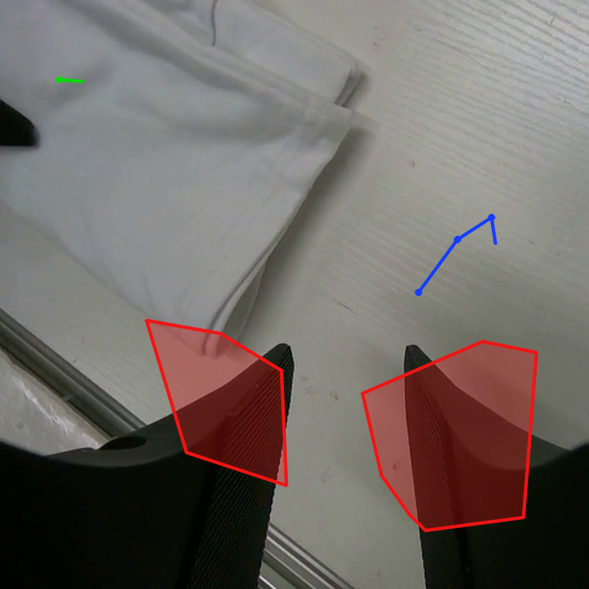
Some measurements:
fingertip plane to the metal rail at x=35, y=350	4.6 inches
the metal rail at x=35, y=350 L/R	Left
